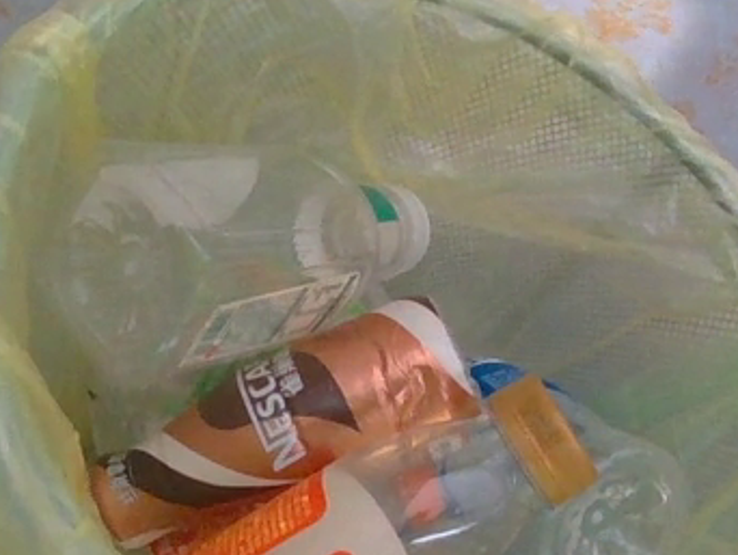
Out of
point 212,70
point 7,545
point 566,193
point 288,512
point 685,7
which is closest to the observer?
point 7,545

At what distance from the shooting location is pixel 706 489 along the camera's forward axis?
0.952 ft

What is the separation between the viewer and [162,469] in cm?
29.3

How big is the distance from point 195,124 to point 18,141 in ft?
0.332

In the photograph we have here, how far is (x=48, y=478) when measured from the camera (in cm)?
16.2

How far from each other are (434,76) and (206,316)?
0.423 ft

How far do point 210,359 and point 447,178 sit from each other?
0.140 metres

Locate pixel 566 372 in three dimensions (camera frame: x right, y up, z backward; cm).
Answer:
(8.8, -4.2, -37.3)

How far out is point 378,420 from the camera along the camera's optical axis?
0.283 metres

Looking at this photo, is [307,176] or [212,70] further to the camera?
[307,176]

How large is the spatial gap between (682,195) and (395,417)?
0.136 meters

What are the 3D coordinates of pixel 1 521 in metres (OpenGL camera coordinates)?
(-0.069, -0.046, -0.161)

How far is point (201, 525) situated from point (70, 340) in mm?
81

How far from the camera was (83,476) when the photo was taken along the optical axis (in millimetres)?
176

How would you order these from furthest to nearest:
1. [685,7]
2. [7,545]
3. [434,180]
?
[685,7], [434,180], [7,545]

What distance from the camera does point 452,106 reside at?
1.095 feet

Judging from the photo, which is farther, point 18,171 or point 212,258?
point 212,258

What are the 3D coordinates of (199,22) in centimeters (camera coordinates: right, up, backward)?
(-5.1, 7.8, -26.9)

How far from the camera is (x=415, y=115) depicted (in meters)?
0.336

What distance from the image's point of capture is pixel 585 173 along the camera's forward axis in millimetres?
333

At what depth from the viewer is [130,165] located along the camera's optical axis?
274 millimetres

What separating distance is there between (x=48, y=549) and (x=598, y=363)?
0.252 metres

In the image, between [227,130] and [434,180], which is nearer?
[227,130]
